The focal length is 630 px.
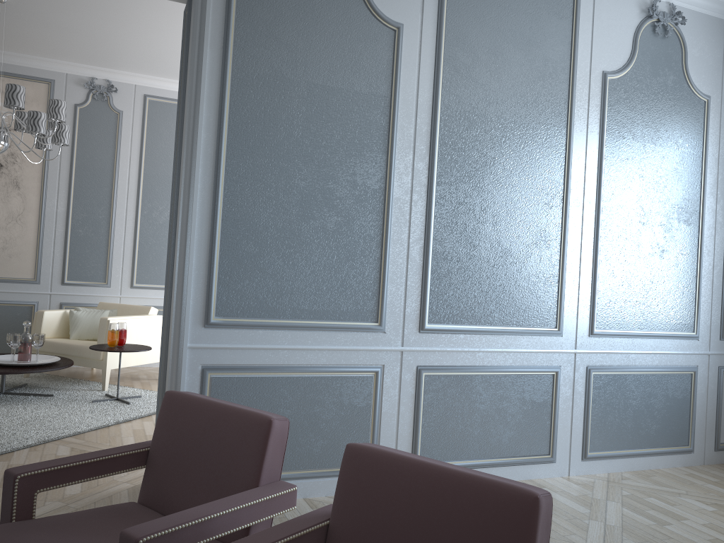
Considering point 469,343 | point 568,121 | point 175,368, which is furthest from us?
point 568,121

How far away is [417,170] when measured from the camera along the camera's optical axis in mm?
2970

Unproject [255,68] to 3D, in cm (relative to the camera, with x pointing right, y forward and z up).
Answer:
(-45, 267, 82)

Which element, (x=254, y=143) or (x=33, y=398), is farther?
(x=33, y=398)

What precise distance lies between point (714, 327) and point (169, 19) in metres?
4.16

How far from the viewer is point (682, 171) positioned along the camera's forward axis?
3.63 m

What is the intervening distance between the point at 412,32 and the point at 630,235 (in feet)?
5.41

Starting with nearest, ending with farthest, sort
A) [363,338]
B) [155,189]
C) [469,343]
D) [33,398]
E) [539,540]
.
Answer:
[539,540], [363,338], [469,343], [33,398], [155,189]

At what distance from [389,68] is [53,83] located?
159 inches

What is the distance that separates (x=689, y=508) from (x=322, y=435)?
5.78ft

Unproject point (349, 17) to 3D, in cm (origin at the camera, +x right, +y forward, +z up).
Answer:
(-6, 284, 110)

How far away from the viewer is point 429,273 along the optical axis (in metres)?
2.99

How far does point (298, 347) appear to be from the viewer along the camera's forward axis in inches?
108

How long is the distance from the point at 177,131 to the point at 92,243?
345cm

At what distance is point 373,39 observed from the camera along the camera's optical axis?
9.46ft

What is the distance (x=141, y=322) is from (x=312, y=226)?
285cm

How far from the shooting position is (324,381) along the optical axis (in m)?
2.79

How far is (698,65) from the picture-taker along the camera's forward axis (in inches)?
145

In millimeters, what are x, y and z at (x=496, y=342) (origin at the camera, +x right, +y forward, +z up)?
(675, 3142, -411)

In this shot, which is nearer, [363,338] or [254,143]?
[254,143]

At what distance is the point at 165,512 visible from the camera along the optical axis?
1.68 metres

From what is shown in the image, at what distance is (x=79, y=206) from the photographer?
226 inches

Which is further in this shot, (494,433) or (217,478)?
(494,433)
